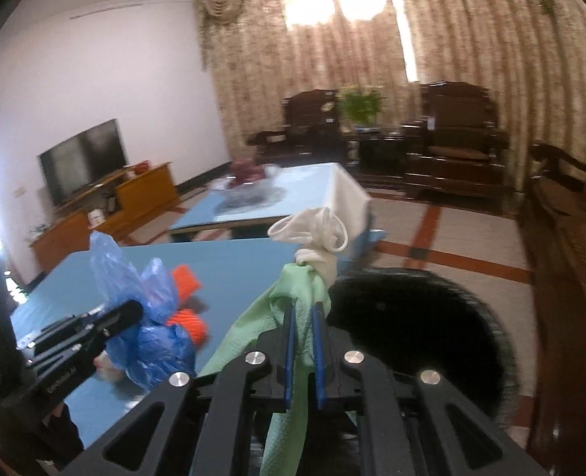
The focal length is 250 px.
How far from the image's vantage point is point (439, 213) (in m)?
1.531

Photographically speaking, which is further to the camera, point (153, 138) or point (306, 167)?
point (153, 138)

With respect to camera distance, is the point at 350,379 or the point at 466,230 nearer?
the point at 350,379

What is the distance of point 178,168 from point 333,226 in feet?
12.362

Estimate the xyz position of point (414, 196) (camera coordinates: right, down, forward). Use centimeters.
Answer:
(96.2, -33.4, 179.1)

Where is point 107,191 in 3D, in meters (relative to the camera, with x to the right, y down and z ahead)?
(-2.337, -0.600, 2.439)

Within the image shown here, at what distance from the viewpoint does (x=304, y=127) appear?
82.41 inches

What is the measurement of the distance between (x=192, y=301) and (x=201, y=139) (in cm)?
379.0

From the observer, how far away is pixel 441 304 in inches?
11.80

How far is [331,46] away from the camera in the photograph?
7.065ft

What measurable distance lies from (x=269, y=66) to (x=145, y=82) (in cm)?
179.6

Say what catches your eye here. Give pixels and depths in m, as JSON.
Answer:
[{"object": "green rubber glove", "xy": [303, 290], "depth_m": 0.125}, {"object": "white glove", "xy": [315, 233], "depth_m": 0.146}, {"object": "black trash bin", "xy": [424, 334], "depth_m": 0.329}]

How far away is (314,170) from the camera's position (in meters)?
1.070

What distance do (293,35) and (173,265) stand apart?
314.0 centimetres

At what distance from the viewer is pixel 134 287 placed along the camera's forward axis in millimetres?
161

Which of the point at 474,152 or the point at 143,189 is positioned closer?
the point at 474,152

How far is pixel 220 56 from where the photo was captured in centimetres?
307.7

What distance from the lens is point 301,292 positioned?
12.5 centimetres
